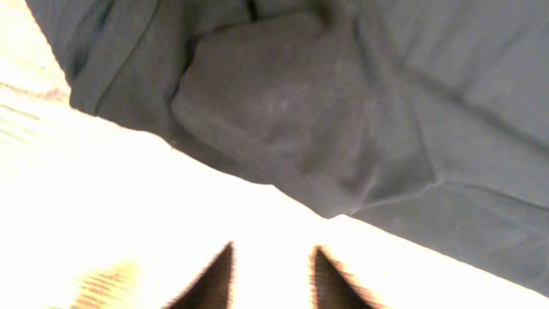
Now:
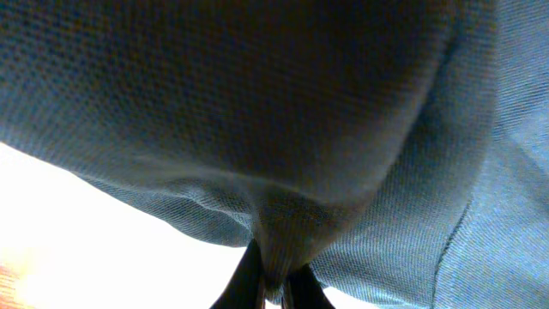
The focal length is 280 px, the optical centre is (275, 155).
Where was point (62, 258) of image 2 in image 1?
[179, 254]
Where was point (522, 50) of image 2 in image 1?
[447, 85]
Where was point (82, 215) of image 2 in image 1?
[212, 207]
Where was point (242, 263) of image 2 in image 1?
on the gripper
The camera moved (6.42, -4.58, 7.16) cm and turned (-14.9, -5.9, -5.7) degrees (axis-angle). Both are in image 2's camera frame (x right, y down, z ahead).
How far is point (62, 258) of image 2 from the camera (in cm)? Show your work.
Same point in image 1: (179, 254)
Lens distortion: small
Corrected for the turn = (179, 254) rotated by (14.9, 5.9, 5.7) degrees = (209, 168)
Shift in x = 209 - 62 = 147 px
Pixels from centre = 209 - 275 = -66 px
Depth = (focal length * move right - pixels from centre * move ahead) / shift = (280 * 6.42 - (-66) * 7.16) / 147 = (1797.6 - (-472.56)) / 147 = 2270.16 / 147 = 15.4 cm
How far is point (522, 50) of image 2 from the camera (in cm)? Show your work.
Same point in image 1: (447, 85)
Lens distortion: small
Corrected for the turn = (447, 85) rotated by (14.9, 5.9, 5.7) degrees = (522, 14)
Shift in y = 14 - 50 = -36 px
Pixels from centre = 14 - 155 = -141 px
Depth = (focal length * move down - pixels from centre * move ahead) / shift = (280 * (-4.58) - (-141) * 7.16) / (-36) = (-1282.4 - (-1009.56)) / (-36) = -272.84 / (-36) = 7.6 cm
